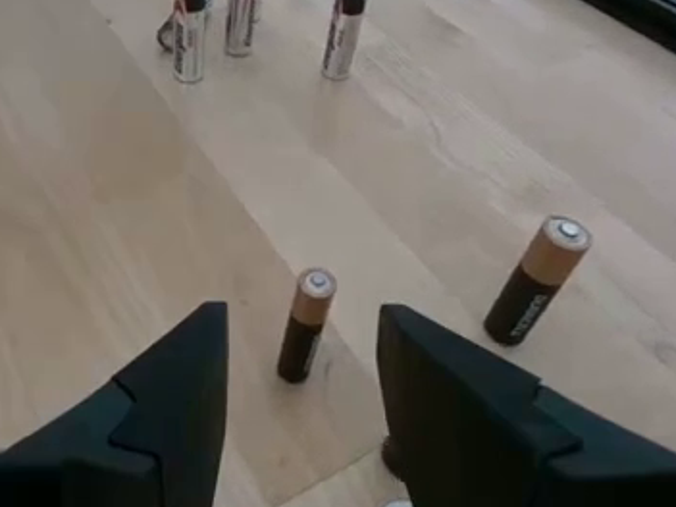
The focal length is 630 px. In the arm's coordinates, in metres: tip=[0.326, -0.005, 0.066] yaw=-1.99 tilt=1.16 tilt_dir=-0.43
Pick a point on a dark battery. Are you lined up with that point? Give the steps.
Dark battery: at (303, 324)
Spot straight below the gripper: (281, 498)
Error right in the image: about 0.005 m
Error up in the image: about 0.033 m
Image right, in the arm's axes = (cos(yaw), sin(yaw)) = (cos(-1.99), sin(-1.99)) = (-0.407, -0.913)
Image up, in the arm's axes = (-sin(yaw), cos(yaw)) = (0.913, -0.407)
Move = error right * image right + error up * image up = 0.005 * (-0.407, -0.913) + 0.033 * (0.913, -0.407) = (0.028, -0.018) m
New position = tip + move = (0.326, -0.005) + (0.028, -0.018) = (0.354, -0.023) m
Distance to move = sqrt(0.028^2 + (-0.018)^2) = 0.033 m
Lined up (within 0.02 m)? 0.033 >= 0.02, so no
